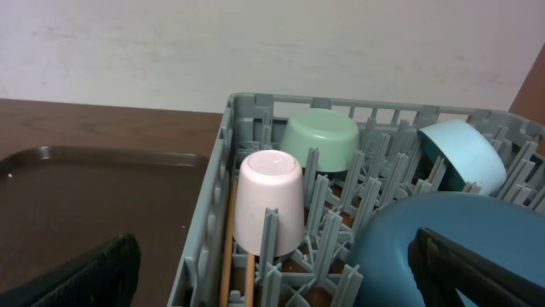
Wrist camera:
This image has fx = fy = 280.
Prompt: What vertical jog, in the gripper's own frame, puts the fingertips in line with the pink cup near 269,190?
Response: 6 cm down

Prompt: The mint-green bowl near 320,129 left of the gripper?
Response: No

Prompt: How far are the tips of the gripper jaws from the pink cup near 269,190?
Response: Around 14 cm

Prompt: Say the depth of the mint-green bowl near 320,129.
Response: Around 36 cm

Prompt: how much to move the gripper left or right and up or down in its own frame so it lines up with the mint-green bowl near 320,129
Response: 6 cm right and 5 cm down

